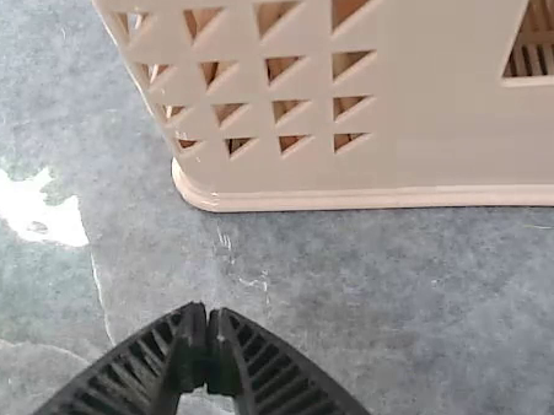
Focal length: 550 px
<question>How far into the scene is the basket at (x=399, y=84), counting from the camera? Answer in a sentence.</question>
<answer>The camera is 5.3 inches from the basket at (x=399, y=84).</answer>
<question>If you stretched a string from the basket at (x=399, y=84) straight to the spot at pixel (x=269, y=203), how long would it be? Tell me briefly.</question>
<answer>Estimated: 2.6 inches.</answer>
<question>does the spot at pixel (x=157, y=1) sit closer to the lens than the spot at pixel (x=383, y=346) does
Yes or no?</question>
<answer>yes</answer>
